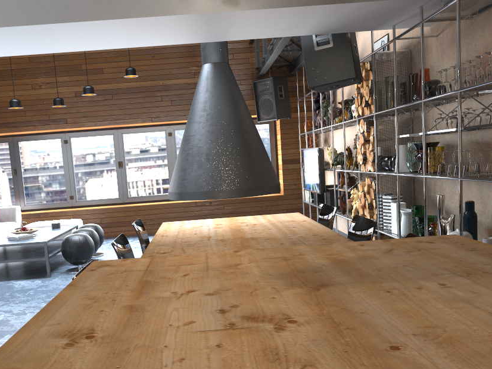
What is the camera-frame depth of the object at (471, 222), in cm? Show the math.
Edges: (472, 201), (473, 239)
Physical size parallel to the image plane ~ 28.4 cm
Size in the image = sqrt((473 - 472)**2 + (239 - 201)**2) = 38 px
Focal length ~ 530 px
Depth = focal length * physical size / size in the image = 530 * 28.4 / 38 = 396.1 cm
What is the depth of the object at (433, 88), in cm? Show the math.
Edges: (432, 79), (432, 97)
Physical size parallel to the image plane ~ 13.7 cm
Size in the image = 97 - 79 = 18 px
Depth = focal length * physical size / size in the image = 530 * 13.7 / 18 = 403.4 cm
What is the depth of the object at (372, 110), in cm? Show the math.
Edges: (357, 110), (393, 112)
Physical size parallel to the image plane ~ 37.1 cm
Size in the image = sqrt((393 - 357)**2 + (112 - 110)**2) = 36 px
Depth = focal length * physical size / size in the image = 530 * 37.1 / 36 = 546.2 cm
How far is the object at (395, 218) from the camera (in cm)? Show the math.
Edges: (396, 201), (395, 234)
Physical size parallel to the image plane ~ 30.8 cm
Size in the image = sqrt((396 - 395)**2 + (234 - 201)**2) = 33 px
Depth = focal length * physical size / size in the image = 530 * 30.8 / 33 = 494.7 cm
